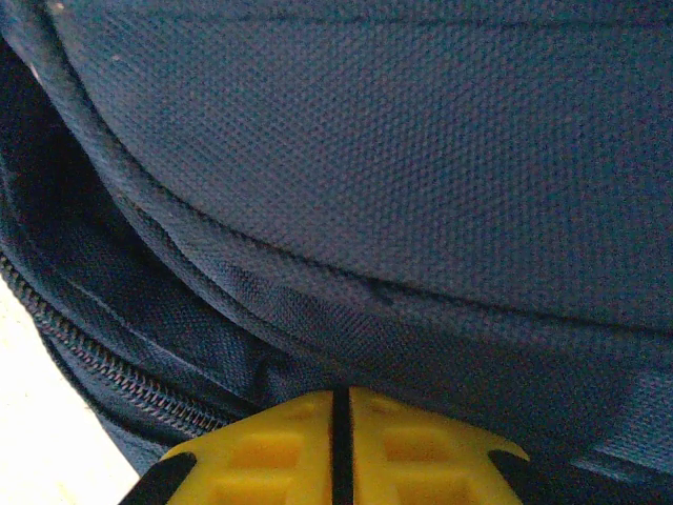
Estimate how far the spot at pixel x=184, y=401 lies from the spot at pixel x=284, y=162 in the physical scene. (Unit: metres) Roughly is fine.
~0.06m.

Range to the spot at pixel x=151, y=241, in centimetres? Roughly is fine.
~8cm.

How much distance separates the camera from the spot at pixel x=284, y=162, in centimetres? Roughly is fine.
~6cm.

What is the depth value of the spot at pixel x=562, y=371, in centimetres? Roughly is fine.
~7cm.

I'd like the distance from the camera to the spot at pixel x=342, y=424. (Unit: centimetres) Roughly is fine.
~8cm.

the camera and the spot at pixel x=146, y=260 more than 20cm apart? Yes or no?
No.

